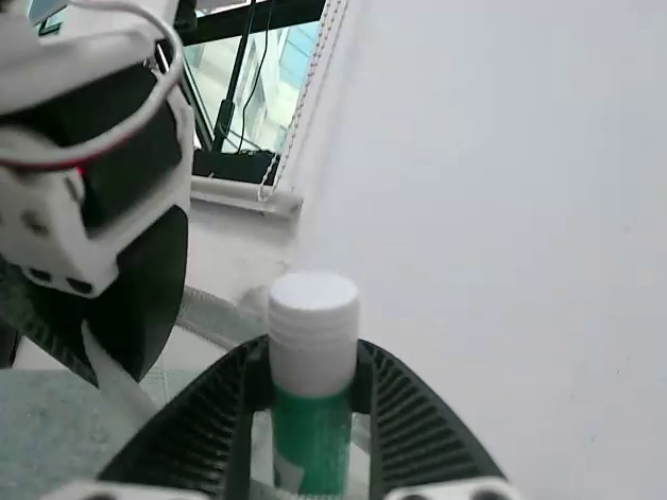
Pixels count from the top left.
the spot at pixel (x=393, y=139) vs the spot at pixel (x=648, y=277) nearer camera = the spot at pixel (x=648, y=277)
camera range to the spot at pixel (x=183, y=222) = 12 cm
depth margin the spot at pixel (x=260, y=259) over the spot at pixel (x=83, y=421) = 17 cm
